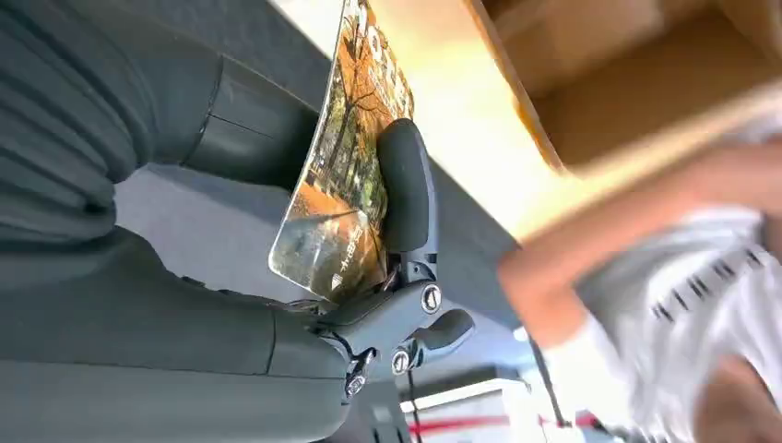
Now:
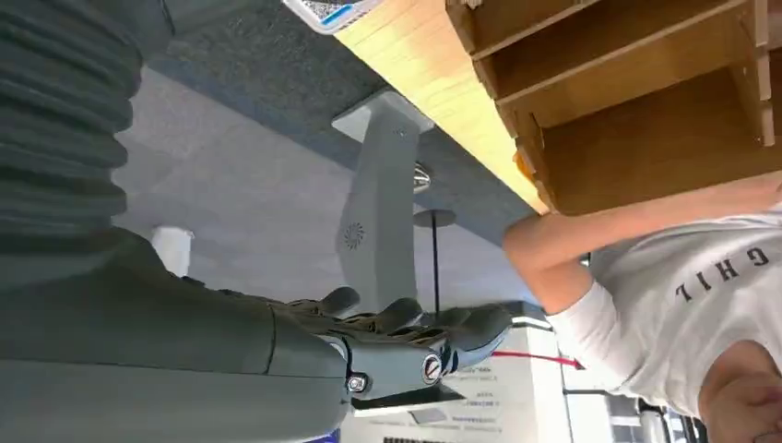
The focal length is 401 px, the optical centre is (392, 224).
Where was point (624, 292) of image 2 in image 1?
[612, 316]
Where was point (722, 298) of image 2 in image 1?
[701, 315]
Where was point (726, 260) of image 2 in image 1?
[695, 276]
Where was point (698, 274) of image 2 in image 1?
[673, 291]
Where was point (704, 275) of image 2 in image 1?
[679, 292]
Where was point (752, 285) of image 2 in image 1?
[725, 299]
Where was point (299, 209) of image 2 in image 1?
[256, 281]
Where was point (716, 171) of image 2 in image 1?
[735, 95]
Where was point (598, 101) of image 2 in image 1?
[590, 57]
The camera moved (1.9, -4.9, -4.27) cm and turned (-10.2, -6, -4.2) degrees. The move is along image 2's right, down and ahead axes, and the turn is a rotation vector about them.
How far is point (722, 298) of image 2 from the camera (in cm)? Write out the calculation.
Match in image 1: (701, 315)
Lens distortion: small
Corrected for the turn = (701, 315) rotated by (10.2, 6, 4.2) degrees = (757, 272)
Disparity in x = 757 − 722 = 35 px
Pixels from centre = 757 − 392 = 365 px
Depth = (focal length × move right − pixels from centre × move ahead) / disparity = (401 × 1.9 − 365 × (-4.27)) / 35 = (761.9 − (-1558.55)) / 35 = 2320.45 / 35 = 66.3 cm
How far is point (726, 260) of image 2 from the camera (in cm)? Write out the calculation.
Match in image 1: (695, 276)
Lens distortion: small
Corrected for the turn = (695, 276) rotated by (10.2, 6, 4.2) degrees = (760, 231)
Disparity in x = 760 − 726 = 34 px
Pixels from centre = 760 − 392 = 368 px
Depth = (focal length × move right − pixels from centre × move ahead) / disparity = (401 × 1.9 − 368 × (-4.27)) / 34 = (761.9 − (-1571.36)) / 34 = 2333.26 / 34 = 68.6 cm
